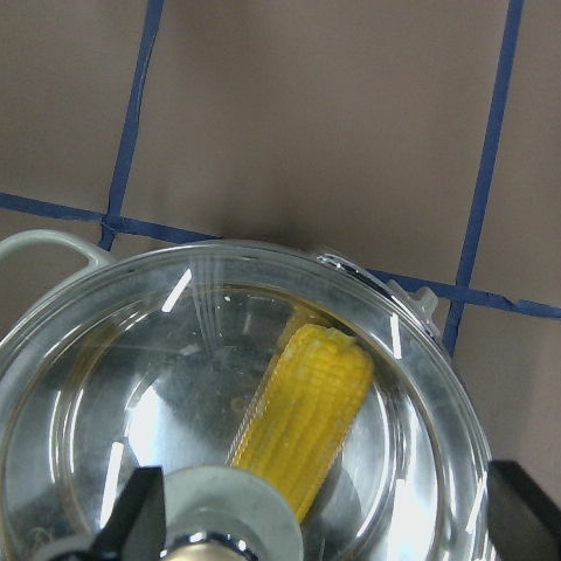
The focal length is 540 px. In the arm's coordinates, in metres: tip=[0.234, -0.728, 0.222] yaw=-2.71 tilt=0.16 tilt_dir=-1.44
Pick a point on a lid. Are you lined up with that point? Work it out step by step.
Lid: at (116, 396)
Spot straight below the gripper: (296, 402)
Offset right in the image ≈ -0.105 m
Offset up in the image ≈ -0.001 m
Image right, in the arm's axes = (cos(yaw), sin(yaw)) = (cos(-2.71), sin(-2.71)) = (-0.908, -0.418)
Image up, in the arm's axes = (-sin(yaw), cos(yaw)) = (0.418, -0.908)
Move = offset right * image right + offset up * image up = -0.105 * (-0.908, -0.418) + (-0.001) * (0.418, -0.908) = (0.095, 0.045) m
New position = tip + move = (0.234, -0.728) + (0.095, 0.045) = (0.329, -0.683) m
Length of the move = sqrt(0.095^2 + 0.045^2) = 0.105 m
Lined up (within 0.02 m)? 0.105 >= 0.02, so no
